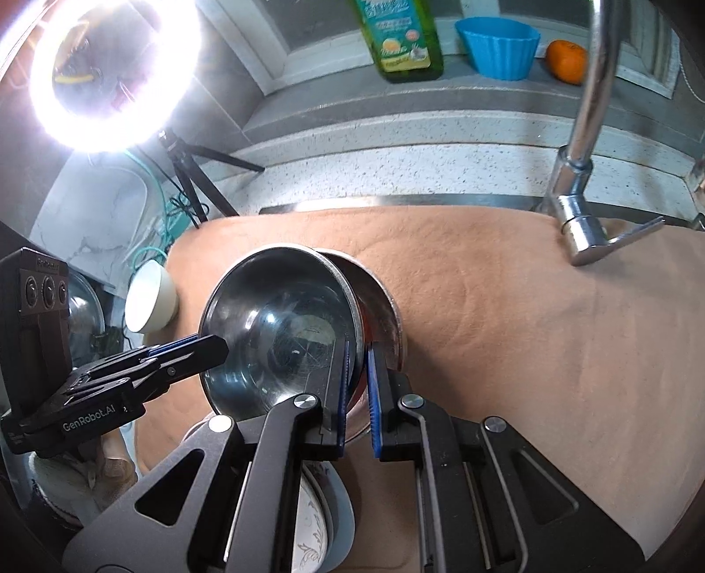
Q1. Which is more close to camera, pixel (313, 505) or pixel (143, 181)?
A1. pixel (313, 505)

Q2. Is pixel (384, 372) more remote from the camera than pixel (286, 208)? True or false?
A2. false

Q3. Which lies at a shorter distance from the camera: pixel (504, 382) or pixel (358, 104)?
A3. pixel (504, 382)

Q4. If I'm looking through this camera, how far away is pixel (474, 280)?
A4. ~21.9 centimeters

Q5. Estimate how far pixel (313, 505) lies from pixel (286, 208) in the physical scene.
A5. ~36.8 centimeters

